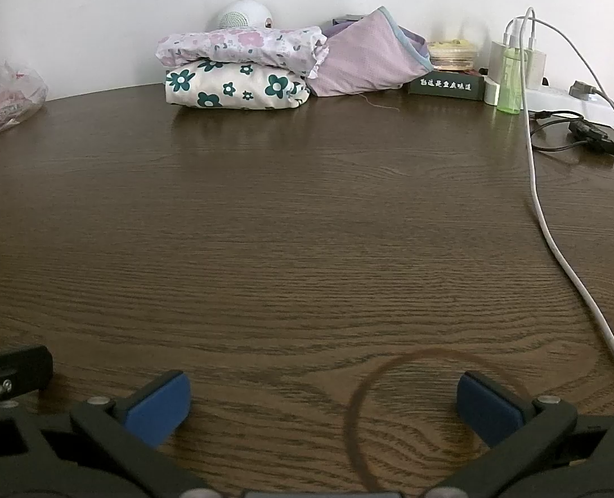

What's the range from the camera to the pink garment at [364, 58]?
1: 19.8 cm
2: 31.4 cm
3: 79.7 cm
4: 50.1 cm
4
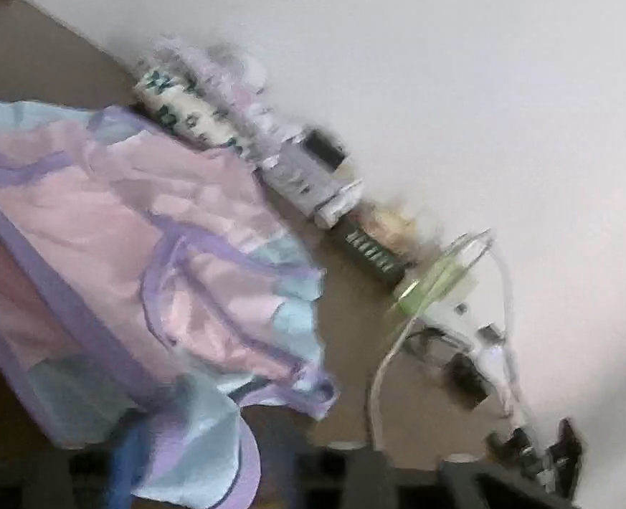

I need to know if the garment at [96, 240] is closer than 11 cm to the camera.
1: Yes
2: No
2
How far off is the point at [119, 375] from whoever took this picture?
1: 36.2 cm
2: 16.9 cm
2
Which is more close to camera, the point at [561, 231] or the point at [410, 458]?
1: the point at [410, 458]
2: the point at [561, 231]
1
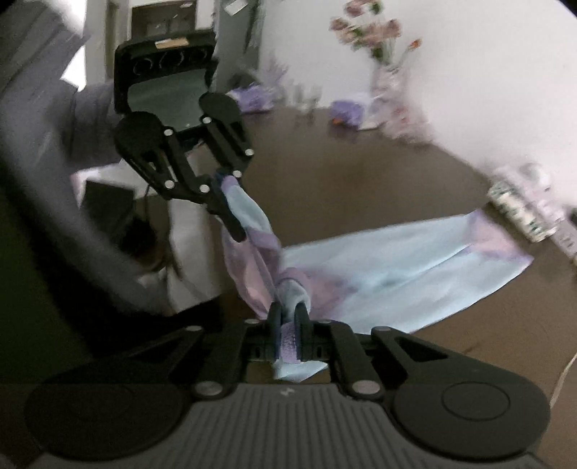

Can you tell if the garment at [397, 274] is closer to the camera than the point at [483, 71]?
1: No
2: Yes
2
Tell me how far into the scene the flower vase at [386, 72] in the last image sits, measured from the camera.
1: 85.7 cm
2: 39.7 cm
1
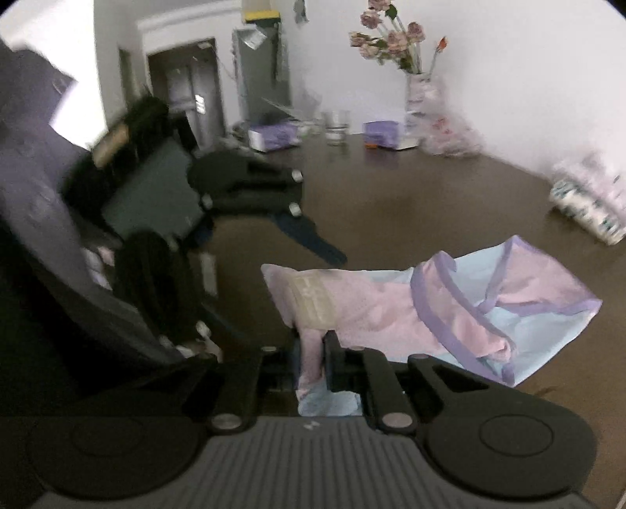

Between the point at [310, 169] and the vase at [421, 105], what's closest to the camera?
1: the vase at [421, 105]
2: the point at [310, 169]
2
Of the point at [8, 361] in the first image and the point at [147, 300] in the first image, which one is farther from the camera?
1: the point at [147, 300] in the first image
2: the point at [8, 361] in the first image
1
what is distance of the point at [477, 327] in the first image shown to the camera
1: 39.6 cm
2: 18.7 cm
2
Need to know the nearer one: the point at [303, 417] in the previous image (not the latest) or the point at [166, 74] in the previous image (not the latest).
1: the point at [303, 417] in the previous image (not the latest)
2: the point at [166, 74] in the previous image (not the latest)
1
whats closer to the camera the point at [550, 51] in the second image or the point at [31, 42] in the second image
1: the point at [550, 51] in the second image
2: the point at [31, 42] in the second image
2
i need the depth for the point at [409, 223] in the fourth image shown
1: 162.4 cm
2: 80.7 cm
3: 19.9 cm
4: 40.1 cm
4
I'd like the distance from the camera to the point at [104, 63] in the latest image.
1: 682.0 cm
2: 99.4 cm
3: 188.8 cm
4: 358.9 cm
3
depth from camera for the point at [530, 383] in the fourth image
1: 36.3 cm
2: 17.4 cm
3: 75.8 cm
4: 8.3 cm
2
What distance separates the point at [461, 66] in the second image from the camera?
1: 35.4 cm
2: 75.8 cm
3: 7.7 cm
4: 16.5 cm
2
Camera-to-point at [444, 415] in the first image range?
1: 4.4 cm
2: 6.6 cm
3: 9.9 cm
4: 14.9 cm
4
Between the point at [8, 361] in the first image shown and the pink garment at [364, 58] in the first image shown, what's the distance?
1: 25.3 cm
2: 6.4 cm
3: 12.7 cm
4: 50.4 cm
4
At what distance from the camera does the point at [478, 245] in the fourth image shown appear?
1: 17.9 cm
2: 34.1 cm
2
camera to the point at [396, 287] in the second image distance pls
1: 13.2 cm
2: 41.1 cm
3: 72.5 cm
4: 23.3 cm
3
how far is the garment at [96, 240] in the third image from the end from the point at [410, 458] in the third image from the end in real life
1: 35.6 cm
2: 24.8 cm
2
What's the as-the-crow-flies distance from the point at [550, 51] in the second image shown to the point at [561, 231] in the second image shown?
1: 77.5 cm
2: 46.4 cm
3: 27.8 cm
3
